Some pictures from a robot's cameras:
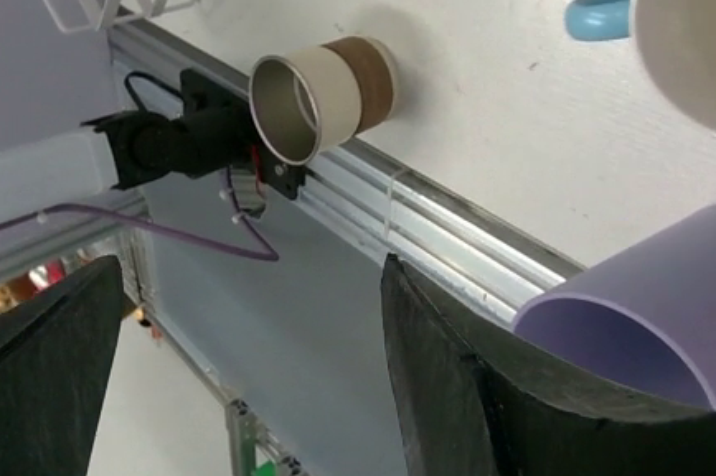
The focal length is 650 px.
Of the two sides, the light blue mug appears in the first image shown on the right.
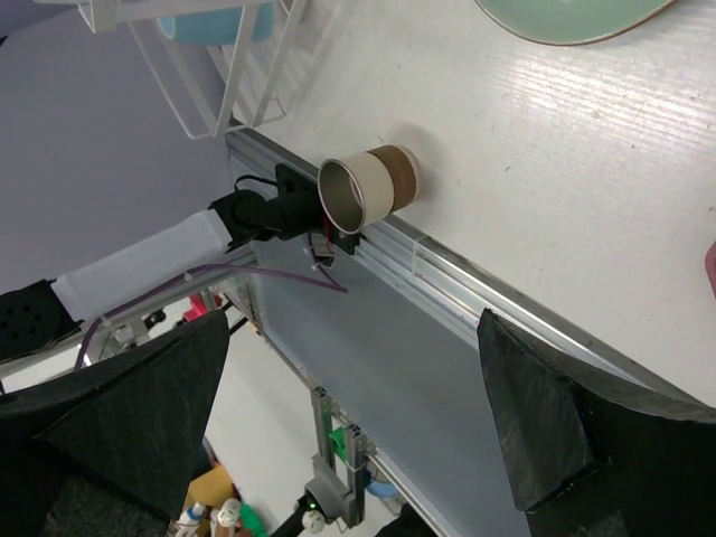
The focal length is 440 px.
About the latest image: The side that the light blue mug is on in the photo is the left.
